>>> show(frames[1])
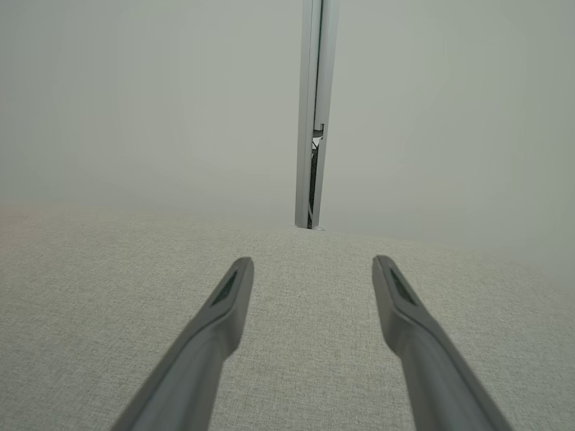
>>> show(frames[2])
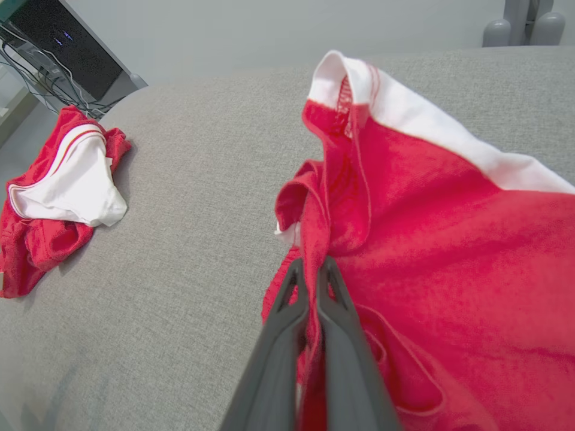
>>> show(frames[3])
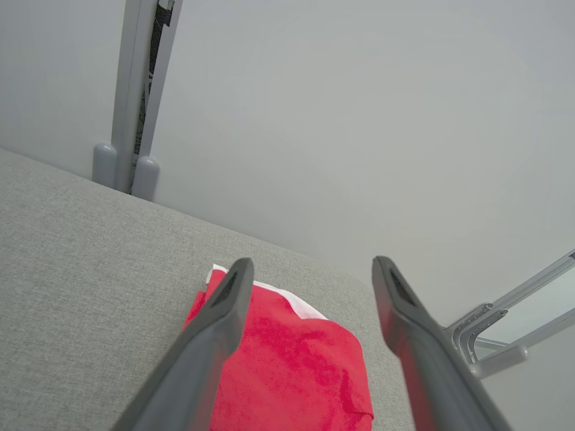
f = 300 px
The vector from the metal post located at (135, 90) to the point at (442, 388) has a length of 584 millimeters.
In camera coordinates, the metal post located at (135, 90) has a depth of 509 millimeters.
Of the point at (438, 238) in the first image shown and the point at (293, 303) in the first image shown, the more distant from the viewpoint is the point at (438, 238) in the first image shown.
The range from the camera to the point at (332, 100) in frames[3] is 508 millimeters.
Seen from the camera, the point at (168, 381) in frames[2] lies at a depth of 207 millimeters.
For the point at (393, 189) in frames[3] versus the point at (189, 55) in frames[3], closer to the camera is the point at (189, 55) in frames[3].
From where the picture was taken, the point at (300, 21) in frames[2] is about 603 millimeters away.
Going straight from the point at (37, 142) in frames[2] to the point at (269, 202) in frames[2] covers 2295 millimeters.
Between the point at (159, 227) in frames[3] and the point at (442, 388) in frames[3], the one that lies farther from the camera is the point at (159, 227) in frames[3].
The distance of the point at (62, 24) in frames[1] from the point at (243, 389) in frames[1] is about 904 millimeters.
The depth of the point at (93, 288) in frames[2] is 292 millimeters.
